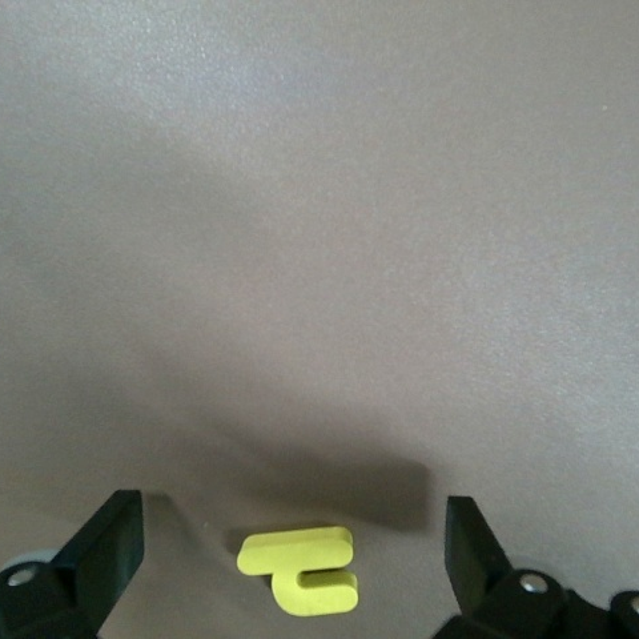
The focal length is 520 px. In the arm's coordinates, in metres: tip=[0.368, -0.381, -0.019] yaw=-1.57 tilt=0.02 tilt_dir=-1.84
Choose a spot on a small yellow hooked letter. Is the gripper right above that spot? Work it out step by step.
Small yellow hooked letter: at (298, 570)
Going straight down, the gripper lands at: (295, 520)
Offset right in the image ≈ 0.002 m
Offset up in the image ≈ -0.006 m
Image right, in the arm's axes = (cos(yaw), sin(yaw)) = (cos(-1.57), sin(-1.57)) = (0.001, -1.000)
Image up, in the arm's axes = (-sin(yaw), cos(yaw)) = (1.000, 0.001)
Move = offset right * image right + offset up * image up = 0.002 * (0.001, -1.000) + (-0.006) * (1.000, 0.001) = (-0.006, -0.002) m
Target = tip + move = (0.368, -0.381) + (-0.006, -0.002) = (0.362, -0.383) m
Length of the move = sqrt((-0.006)^2 + (-0.002)^2) = 0.006 m
Lined up (within 0.02 m)? 0.006 < 0.02, so yes
